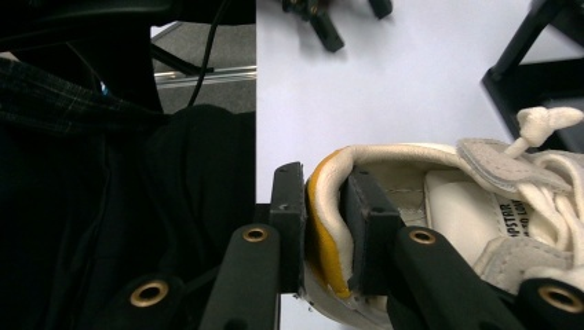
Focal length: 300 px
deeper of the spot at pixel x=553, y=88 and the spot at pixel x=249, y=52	The spot at pixel x=249, y=52
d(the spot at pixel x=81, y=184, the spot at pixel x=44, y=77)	96 millimeters
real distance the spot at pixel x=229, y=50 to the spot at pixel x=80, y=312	1231 millimeters
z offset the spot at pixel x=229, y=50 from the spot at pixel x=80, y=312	1069 millimeters
